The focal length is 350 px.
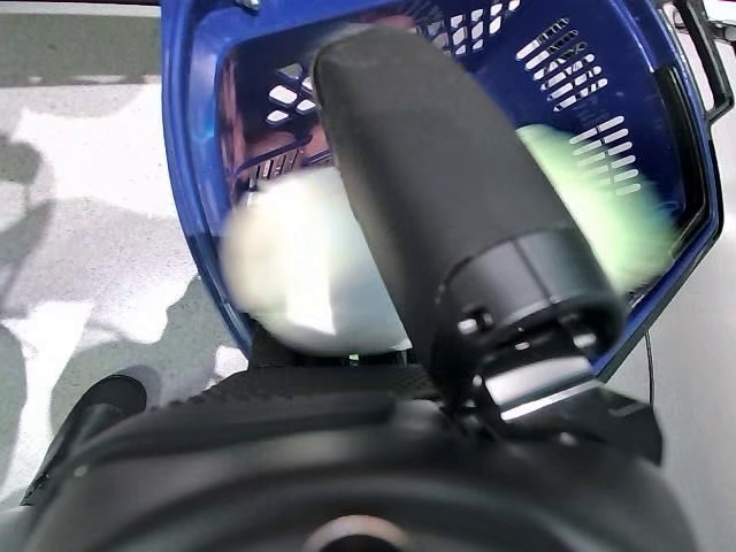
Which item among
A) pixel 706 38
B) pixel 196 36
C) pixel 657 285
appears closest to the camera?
pixel 196 36

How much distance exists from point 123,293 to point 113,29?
1.125ft

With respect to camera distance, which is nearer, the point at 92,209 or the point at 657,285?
the point at 657,285

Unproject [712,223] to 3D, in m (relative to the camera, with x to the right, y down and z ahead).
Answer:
(0.295, -0.040, 0.296)

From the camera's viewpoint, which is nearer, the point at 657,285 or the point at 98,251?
the point at 657,285

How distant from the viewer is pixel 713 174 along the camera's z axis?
31.2 cm

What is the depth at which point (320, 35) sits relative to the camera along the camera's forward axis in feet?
0.716

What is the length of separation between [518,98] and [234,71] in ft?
1.135

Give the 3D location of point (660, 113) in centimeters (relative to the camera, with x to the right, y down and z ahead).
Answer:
(28.1, -15.1, 33.2)

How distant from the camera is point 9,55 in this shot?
39.2 cm

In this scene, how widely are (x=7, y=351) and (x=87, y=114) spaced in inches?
11.21

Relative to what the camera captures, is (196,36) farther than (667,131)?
No

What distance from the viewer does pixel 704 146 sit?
311mm

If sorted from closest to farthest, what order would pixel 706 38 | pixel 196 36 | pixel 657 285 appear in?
pixel 196 36 → pixel 657 285 → pixel 706 38

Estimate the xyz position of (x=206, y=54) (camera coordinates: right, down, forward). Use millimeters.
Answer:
(-83, -113, 180)

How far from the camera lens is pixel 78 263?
0.399 metres

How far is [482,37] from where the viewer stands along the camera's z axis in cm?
36.2

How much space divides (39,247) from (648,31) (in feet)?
2.150

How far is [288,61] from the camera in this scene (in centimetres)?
22.3

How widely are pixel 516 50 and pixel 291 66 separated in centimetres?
28.6

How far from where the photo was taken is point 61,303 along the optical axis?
0.388 metres

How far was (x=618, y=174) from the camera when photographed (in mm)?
370

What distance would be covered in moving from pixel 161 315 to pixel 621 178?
21.61 inches
